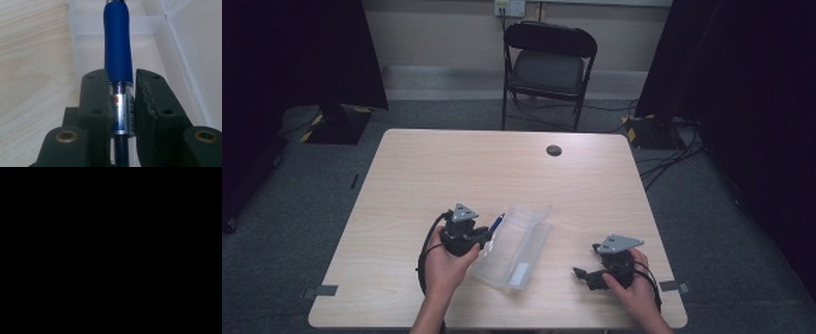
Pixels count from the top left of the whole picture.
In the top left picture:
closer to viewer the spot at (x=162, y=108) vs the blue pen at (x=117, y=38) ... the spot at (x=162, y=108)
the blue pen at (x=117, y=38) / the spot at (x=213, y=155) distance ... 6.0 cm
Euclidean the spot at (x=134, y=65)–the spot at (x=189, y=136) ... 13.2 cm
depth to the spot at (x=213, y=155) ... 6.7 cm
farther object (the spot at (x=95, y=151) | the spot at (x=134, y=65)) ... the spot at (x=134, y=65)
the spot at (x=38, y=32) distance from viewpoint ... 19.8 cm
